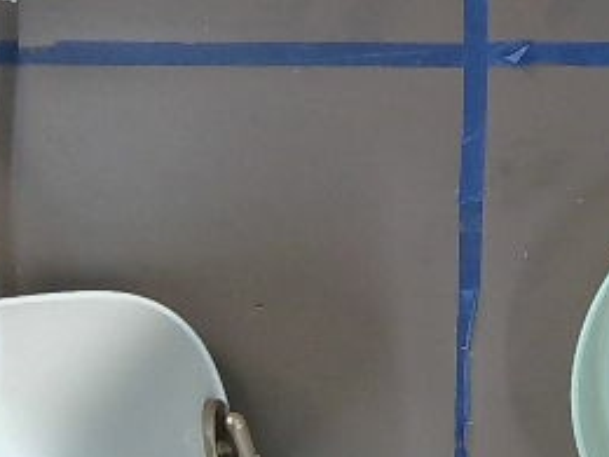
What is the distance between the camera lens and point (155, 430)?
0.399 metres

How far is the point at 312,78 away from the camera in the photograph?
460 millimetres

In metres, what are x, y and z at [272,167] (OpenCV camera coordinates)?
(-0.013, -0.026, 0.470)

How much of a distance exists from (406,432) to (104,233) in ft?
0.526

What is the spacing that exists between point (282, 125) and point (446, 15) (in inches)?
3.28

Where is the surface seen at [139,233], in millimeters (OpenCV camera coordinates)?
(-71, 2, 483)

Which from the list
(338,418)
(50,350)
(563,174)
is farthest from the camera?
(338,418)

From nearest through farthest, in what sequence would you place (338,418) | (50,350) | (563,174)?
(50,350) < (563,174) < (338,418)

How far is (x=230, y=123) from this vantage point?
0.468 meters

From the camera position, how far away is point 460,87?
0.453m

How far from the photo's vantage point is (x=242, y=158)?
47.1 centimetres

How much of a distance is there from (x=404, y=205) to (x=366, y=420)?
10.1 cm

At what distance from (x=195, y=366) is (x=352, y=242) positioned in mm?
85

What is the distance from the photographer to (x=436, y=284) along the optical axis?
0.472 metres

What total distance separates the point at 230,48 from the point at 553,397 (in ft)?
0.682

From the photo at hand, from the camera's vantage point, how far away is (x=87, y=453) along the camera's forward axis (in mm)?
354

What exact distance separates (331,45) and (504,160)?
88 millimetres

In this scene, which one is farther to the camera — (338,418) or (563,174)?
(338,418)

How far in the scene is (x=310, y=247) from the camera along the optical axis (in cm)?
47.5

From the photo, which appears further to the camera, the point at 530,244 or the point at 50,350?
the point at 530,244

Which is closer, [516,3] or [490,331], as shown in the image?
[516,3]

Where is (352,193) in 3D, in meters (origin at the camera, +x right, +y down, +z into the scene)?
(0.021, -0.015, 0.468)

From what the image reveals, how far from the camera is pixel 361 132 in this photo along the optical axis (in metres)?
0.462
